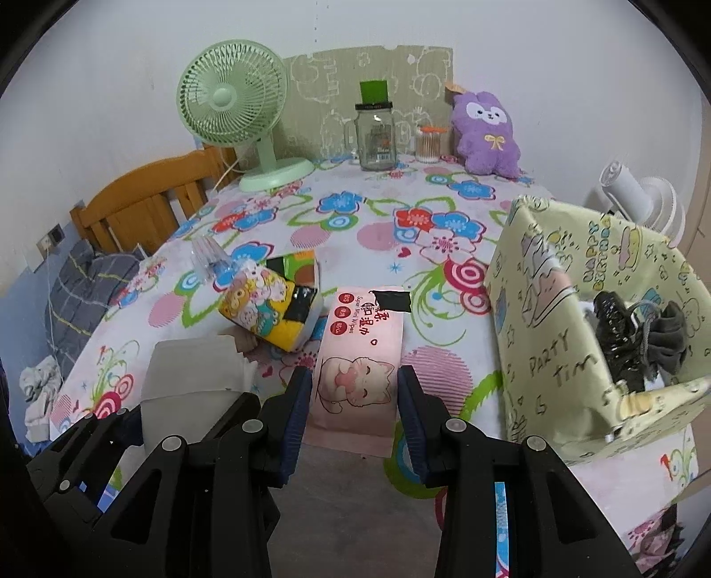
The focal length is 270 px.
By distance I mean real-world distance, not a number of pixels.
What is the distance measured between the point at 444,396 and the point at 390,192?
334mm

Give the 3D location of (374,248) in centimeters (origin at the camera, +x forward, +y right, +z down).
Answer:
(29.4, 2.3, -6.1)

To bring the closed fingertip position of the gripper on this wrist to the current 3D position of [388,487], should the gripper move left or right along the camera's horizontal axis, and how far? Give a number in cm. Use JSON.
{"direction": "right", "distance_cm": 1.9}

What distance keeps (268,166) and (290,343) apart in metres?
0.477

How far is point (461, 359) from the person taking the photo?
18.5cm

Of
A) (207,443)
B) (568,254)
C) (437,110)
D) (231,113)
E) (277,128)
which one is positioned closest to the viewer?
(207,443)

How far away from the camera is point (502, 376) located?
0.555ft

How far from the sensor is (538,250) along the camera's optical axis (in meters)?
0.115

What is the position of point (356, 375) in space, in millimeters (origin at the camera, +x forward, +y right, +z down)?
(119, 1, 31)

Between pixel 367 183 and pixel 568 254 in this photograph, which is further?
pixel 367 183

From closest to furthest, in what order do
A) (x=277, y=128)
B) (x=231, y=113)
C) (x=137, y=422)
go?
1. (x=137, y=422)
2. (x=231, y=113)
3. (x=277, y=128)

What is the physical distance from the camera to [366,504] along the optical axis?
123 mm

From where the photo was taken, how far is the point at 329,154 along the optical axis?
60.0 cm

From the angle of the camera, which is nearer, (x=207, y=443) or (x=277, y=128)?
(x=207, y=443)

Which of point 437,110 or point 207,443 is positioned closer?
point 207,443

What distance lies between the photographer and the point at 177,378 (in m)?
0.117

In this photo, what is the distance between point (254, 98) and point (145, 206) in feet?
2.086

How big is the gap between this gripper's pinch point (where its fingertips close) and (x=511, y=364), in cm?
9.4

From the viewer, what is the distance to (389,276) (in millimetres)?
258

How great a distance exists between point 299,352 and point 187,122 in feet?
1.599

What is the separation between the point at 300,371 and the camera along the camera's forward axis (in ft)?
0.365

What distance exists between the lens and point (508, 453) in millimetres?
64

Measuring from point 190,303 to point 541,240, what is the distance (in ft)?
1.039

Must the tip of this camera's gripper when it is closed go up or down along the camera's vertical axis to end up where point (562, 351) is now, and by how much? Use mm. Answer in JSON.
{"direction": "up", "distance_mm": 18}

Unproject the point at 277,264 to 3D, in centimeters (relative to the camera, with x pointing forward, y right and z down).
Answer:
(24.9, -7.1, -3.8)

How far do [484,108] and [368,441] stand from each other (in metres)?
0.608

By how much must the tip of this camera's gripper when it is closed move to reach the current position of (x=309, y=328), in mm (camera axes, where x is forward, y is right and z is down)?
(70, -34, -19)
